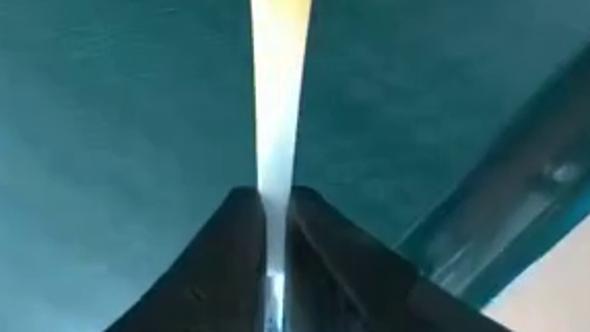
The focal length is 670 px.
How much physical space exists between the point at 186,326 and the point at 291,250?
0.03 metres

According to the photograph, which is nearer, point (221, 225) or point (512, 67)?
point (221, 225)

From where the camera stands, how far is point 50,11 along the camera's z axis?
0.566 ft

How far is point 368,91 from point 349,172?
0.085 feet

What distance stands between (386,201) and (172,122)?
0.07 metres

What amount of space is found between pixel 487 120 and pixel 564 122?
0.069 ft

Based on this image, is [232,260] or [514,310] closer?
[232,260]

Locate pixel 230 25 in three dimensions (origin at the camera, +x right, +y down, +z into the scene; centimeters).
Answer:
(-1.8, -3.8, 17.8)

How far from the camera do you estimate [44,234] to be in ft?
0.68

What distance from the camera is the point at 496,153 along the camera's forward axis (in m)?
0.20

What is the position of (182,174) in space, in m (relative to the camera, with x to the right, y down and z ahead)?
(-0.034, 0.002, 0.199)

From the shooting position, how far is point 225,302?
0.225ft

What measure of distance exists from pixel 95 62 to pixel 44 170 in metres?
0.04

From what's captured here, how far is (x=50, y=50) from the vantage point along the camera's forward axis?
0.585ft

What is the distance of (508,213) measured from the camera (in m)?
0.21

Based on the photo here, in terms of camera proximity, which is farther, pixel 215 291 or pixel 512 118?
pixel 512 118

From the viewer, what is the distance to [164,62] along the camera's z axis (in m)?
0.18

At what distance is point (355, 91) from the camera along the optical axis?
188 millimetres

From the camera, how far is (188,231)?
0.686 feet

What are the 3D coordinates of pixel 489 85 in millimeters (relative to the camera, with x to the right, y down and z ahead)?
(52, -22, 189)

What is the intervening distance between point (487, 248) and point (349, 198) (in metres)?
0.05
